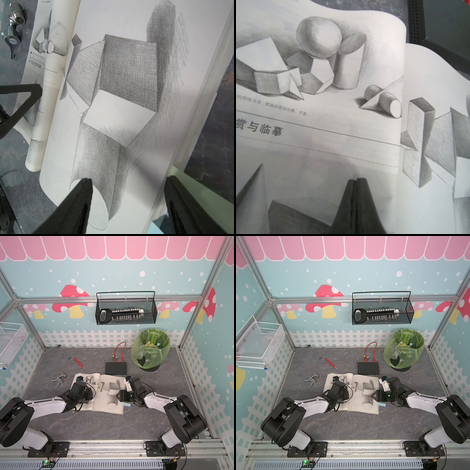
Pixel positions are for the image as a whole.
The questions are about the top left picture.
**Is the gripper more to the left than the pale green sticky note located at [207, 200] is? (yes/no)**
yes

